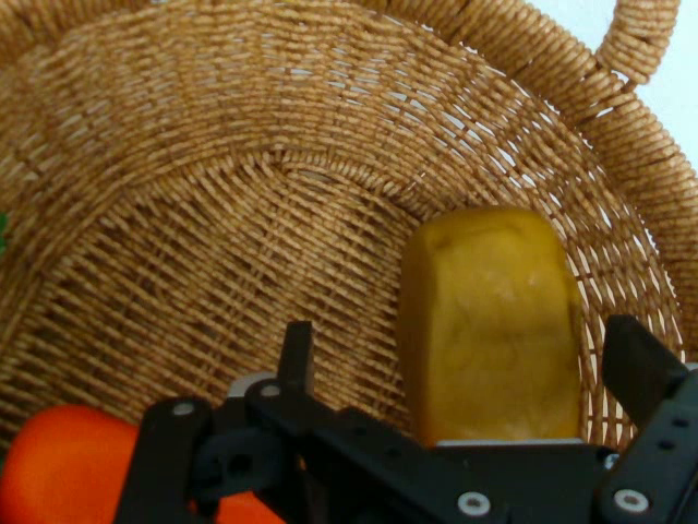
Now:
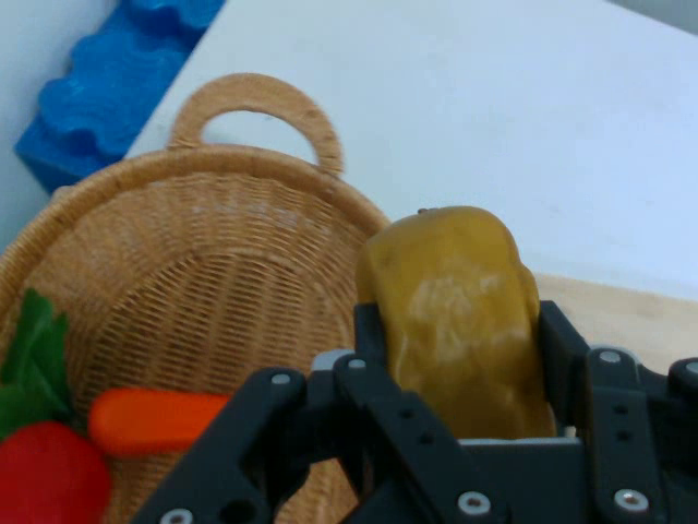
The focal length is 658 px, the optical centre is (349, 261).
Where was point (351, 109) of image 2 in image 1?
out of view
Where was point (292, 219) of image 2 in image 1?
[469, 142]
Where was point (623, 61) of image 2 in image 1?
out of view
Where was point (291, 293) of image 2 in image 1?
hidden
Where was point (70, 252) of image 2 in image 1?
[38, 95]
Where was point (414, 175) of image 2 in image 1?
[668, 113]
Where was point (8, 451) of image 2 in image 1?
out of view
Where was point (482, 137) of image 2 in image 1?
out of view
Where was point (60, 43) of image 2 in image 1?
out of view
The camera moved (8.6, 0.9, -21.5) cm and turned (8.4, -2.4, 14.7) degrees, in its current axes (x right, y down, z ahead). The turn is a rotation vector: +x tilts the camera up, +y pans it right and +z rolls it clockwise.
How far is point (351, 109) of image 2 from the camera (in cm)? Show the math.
In image 1: out of view, so can't triangulate
Depth by eye ≈ 52.8 cm
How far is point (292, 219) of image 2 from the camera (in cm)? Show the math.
In image 1: (469, 142)
Lens distortion: small
Corrected for the turn = (469, 142) rotated by (-8.4, 2.4, -14.7) degrees = (473, 209)
Shift in x = 473 - 292 = 181 px
Pixels from centre = 473 - 349 = 124 px
Depth = (focal length * move right - pixels from centre * move ahead) / shift = (658 * 8.6 - 124 * (-21.5)) / 181 = (5658.8 - (-2666)) / 181 = 8324.8 / 181 = 46.0 cm
